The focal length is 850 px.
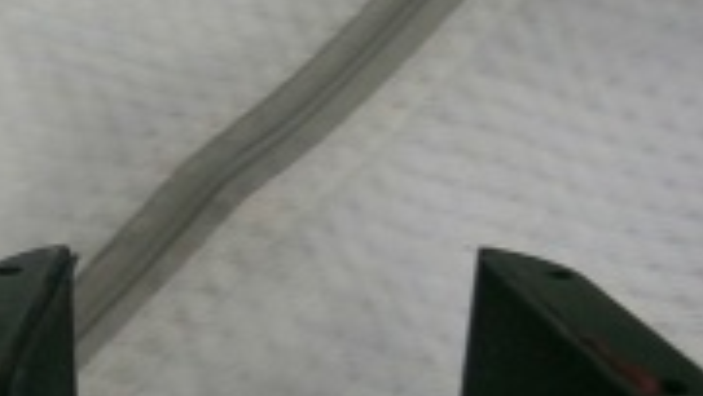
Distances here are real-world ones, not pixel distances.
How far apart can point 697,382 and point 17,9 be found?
0.140 metres

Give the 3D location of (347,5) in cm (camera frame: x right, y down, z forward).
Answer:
(-0.2, -4.0, 18.3)

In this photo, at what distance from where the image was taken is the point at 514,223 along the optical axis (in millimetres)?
170

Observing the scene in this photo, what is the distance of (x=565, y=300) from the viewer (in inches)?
3.70

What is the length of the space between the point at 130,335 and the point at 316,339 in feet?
0.108

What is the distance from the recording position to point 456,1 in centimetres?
19.0

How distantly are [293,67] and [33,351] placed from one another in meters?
0.108

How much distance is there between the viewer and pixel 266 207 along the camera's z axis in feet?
0.521

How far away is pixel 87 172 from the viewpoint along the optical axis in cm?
15.3

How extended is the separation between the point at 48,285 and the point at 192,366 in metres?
0.061

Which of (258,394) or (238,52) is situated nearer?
(258,394)

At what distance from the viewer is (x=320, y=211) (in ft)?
0.529

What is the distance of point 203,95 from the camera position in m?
0.166

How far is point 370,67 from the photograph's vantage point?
0.585 ft

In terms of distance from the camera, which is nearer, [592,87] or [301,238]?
[301,238]

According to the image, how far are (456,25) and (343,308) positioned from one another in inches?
2.74

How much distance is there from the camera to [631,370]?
8.1 centimetres

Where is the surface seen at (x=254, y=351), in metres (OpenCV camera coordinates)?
(-0.017, 0.027, 0.146)

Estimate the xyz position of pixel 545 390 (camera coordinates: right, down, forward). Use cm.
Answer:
(1.9, 2.0, 9.0)

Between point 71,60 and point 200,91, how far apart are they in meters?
0.026

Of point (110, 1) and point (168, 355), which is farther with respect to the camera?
point (110, 1)
